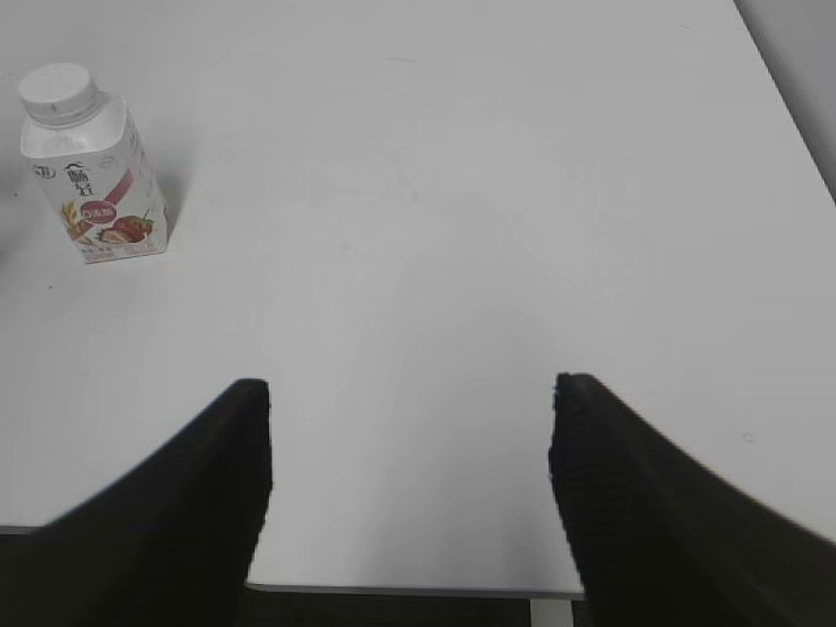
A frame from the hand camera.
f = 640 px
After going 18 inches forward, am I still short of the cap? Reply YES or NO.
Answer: NO
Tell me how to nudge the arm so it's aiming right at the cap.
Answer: 7.2 inches left, then 1.1 inches up
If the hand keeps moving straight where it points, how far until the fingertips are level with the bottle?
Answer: 10.3 inches
